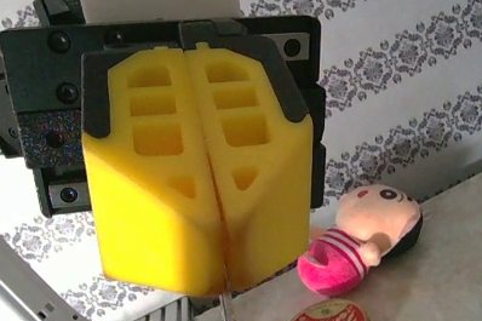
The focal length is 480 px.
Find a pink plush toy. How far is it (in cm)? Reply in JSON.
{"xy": [377, 217], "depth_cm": 59.6}
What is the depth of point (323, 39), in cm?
70.7
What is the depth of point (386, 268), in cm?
62.1
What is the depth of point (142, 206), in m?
0.093
